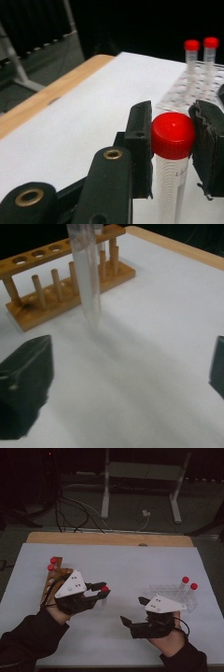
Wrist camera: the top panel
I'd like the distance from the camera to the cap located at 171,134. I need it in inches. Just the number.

3.4

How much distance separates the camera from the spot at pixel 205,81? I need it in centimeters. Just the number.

34.9

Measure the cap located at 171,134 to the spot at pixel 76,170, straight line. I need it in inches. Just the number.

11.2

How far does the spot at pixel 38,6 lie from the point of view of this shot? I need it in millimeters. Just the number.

2277

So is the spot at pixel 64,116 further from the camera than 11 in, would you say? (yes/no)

yes

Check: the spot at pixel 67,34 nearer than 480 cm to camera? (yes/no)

yes

